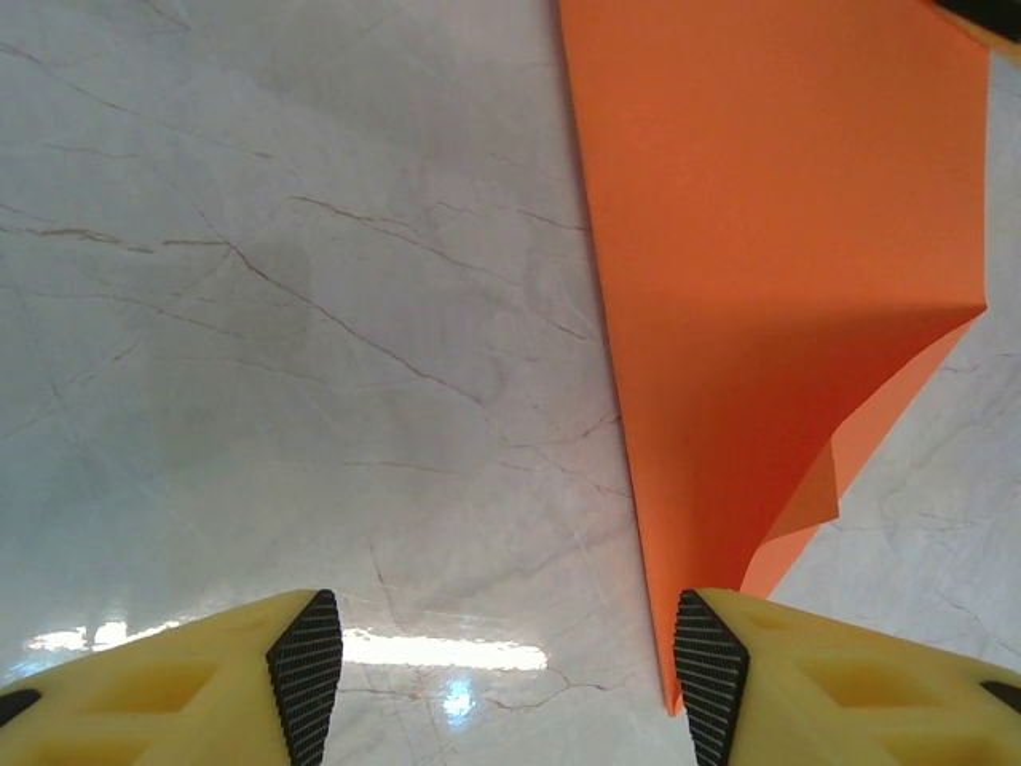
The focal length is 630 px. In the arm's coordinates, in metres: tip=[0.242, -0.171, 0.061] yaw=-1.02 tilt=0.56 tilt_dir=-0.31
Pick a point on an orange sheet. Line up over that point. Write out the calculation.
Orange sheet: pixel (785, 150)
Where the gripper would land: (412, 530)
Error right in the picture ≈ 0.093 m
Error up in the picture ≈ 0.086 m
Picture right, in the arm's axes = (cos(yaw), sin(yaw)) = (cos(-1.02), sin(-1.02)) = (0.523, -0.852)
Picture up, in the arm's axes = (-sin(yaw), cos(yaw)) = (0.852, 0.523)
Move = error right * picture right + error up * picture up = 0.093 * (0.523, -0.852) + 0.086 * (0.852, 0.523) = (0.122, -0.034) m
New position = tip + move = (0.242, -0.171) + (0.122, -0.034) = (0.364, -0.205) m
Length of the move = sqrt(0.122^2 + (-0.034)^2) = 0.127 m
Lined up already (within 0.02 m)? 0.127 >= 0.02, so no
